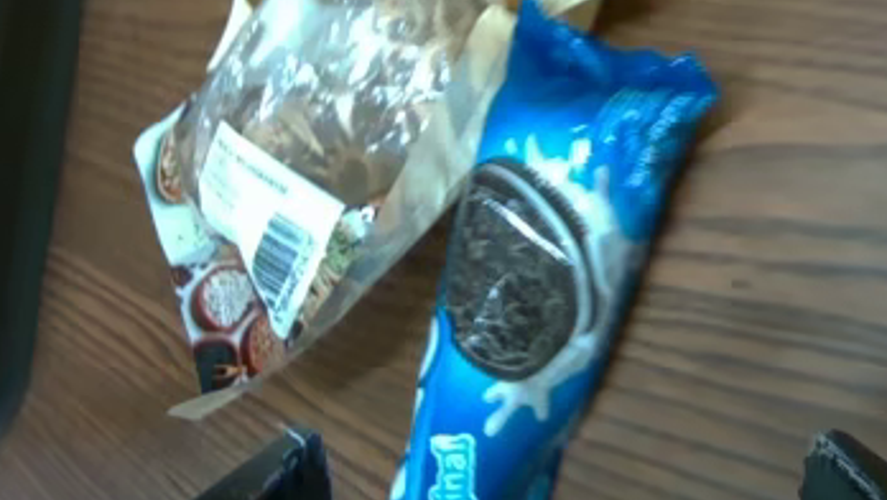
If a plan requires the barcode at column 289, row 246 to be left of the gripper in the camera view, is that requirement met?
yes
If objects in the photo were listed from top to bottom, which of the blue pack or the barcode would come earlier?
the blue pack
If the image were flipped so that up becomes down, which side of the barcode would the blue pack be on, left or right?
right
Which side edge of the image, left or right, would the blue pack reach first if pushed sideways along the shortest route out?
right
